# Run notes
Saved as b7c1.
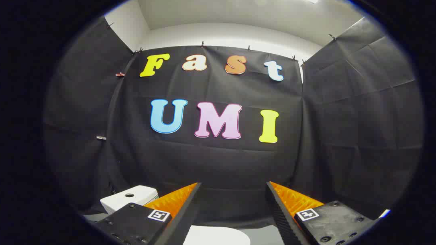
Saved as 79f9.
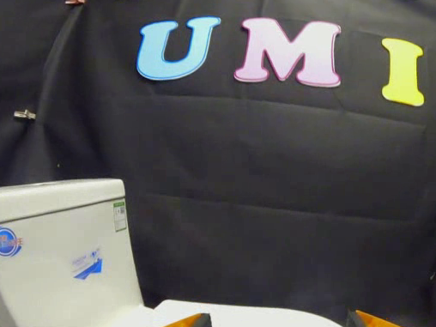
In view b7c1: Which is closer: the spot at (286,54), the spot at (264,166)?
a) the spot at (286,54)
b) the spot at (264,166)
b
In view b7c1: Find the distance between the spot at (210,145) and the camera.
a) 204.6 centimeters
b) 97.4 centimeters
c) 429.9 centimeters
b
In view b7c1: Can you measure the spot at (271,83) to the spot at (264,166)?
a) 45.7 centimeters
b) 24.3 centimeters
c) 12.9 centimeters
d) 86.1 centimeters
d
